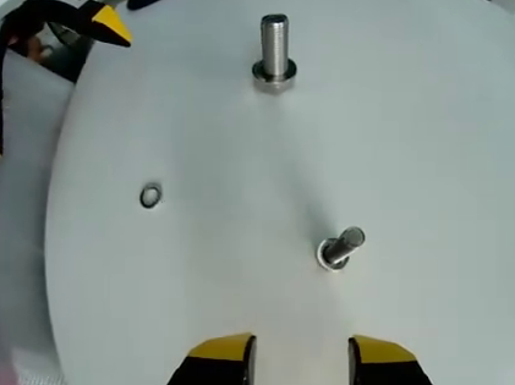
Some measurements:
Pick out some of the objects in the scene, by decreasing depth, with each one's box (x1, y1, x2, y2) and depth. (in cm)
1. silver metal bolt: [252, 15, 296, 93], 17.3 cm
2. small metal nut: [139, 182, 163, 209], 16.6 cm
3. silver metal bolt: [317, 227, 366, 271], 14.0 cm

